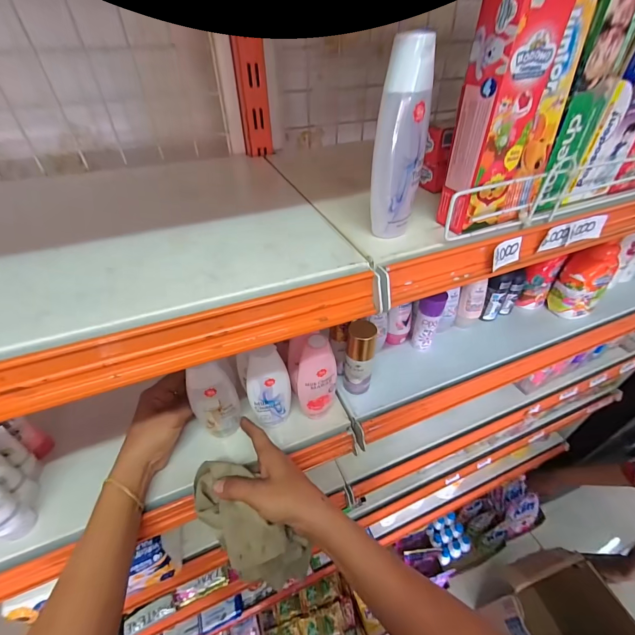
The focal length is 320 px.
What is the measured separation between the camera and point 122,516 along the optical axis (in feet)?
1.022

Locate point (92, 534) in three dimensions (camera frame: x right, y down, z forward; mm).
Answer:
(-206, 198, 294)

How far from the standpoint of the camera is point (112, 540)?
0.298 metres

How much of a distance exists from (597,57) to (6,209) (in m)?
0.790

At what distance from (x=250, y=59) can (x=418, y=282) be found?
1.240ft

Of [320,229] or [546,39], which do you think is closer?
[546,39]

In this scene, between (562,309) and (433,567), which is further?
(433,567)

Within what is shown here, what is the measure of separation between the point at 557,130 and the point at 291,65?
509 mm

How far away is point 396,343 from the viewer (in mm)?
521

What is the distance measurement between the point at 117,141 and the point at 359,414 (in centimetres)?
50.3

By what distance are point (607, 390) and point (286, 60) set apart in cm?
119.4

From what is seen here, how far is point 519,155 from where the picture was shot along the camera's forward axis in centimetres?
26.0

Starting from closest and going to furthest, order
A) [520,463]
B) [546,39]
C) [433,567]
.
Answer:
[546,39] → [520,463] → [433,567]

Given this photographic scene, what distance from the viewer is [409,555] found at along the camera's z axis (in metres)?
1.205

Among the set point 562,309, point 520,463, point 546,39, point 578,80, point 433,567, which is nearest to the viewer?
point 546,39

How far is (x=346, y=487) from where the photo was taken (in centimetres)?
56.1

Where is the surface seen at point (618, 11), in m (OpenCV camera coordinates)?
(0.212, -0.215, 0.227)

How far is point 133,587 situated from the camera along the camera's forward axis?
425mm

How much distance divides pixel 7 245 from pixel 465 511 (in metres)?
1.720

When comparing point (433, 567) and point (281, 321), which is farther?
point (433, 567)

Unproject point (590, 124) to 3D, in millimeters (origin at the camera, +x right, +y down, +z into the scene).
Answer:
(236, -167, 279)

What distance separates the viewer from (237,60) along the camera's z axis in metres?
0.425

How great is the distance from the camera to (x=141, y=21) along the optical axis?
0.387 meters
